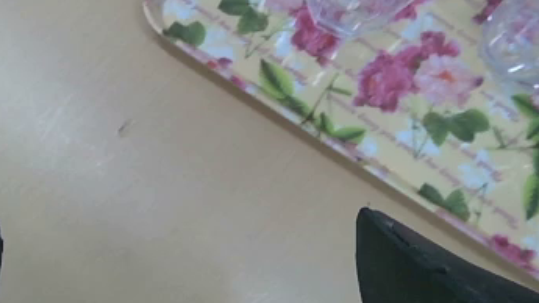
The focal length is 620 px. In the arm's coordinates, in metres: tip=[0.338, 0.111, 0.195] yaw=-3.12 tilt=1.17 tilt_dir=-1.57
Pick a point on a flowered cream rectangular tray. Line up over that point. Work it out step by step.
Flowered cream rectangular tray: at (405, 100)
Going straight down, the gripper lands at: (176, 284)
Offset right in the picture ≈ 0.125 m
Offset up in the picture ≈ 0.097 m
Picture right, in the arm's axes = (cos(yaw), sin(yaw)) = (cos(-3.12), sin(-3.12)) = (-1.000, -0.022)
Picture up, in the arm's axes = (-sin(yaw), cos(yaw)) = (0.022, -1.000)
Move = offset right * picture right + offset up * picture up = 0.125 * (-1.000, -0.022) + 0.097 * (0.022, -1.000) = (-0.123, -0.100) m
New position = tip + move = (0.338, 0.111) + (-0.123, -0.100) = (0.215, 0.011) m
Distance to move = sqrt((-0.123)^2 + (-0.100)^2) = 0.159 m
Lined up before moving (within 0.02 m)? 0.159 >= 0.02, so no
